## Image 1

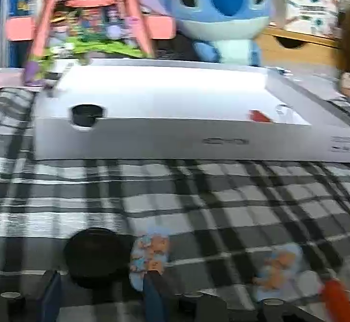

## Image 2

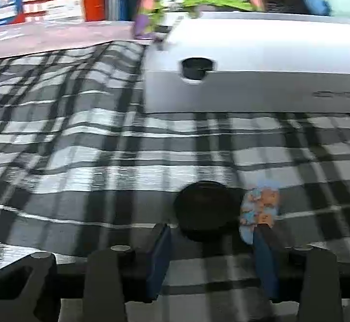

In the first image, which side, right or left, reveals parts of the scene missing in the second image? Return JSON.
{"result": "right"}
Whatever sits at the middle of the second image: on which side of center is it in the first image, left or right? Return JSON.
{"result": "left"}
